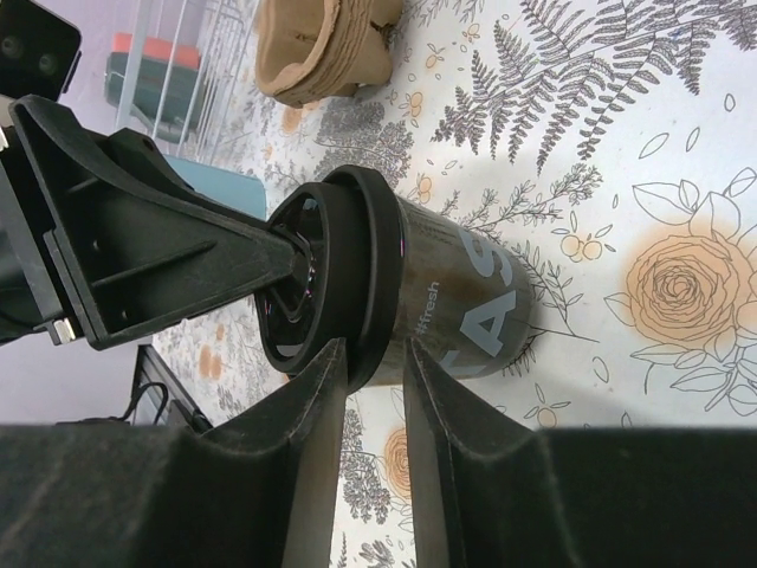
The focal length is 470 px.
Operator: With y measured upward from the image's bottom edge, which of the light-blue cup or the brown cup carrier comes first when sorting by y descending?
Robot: the brown cup carrier
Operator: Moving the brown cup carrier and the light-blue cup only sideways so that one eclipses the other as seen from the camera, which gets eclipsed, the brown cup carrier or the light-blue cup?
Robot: the light-blue cup
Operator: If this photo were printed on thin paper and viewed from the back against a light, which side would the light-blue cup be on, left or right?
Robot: right
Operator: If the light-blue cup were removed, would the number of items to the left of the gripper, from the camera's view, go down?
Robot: yes
